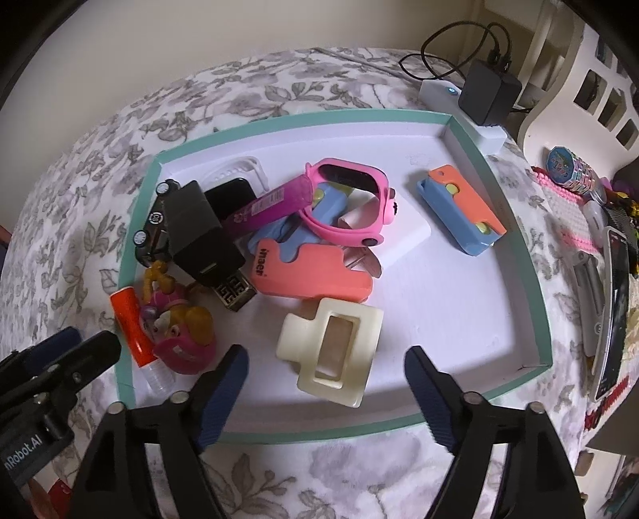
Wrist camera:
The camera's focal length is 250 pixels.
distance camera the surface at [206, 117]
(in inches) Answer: 8.5 inches
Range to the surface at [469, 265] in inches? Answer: 6.1 inches
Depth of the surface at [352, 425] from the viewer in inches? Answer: 4.7 inches
